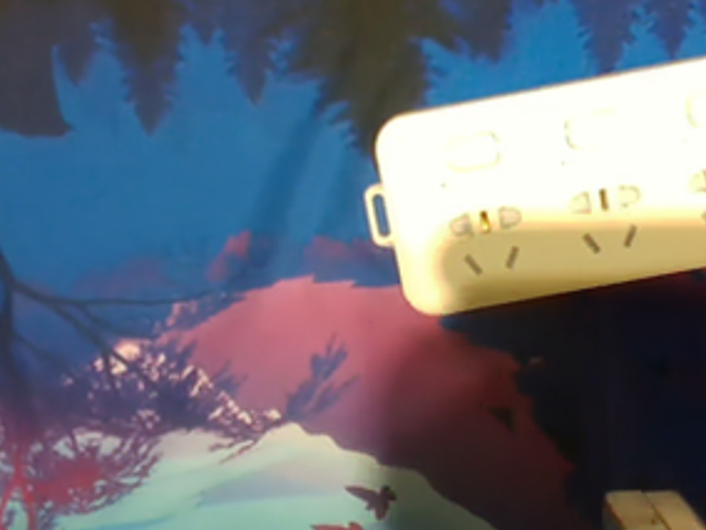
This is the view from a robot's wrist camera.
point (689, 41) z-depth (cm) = 40
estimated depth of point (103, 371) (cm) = 44
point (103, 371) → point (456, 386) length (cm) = 13
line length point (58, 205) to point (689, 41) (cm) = 24
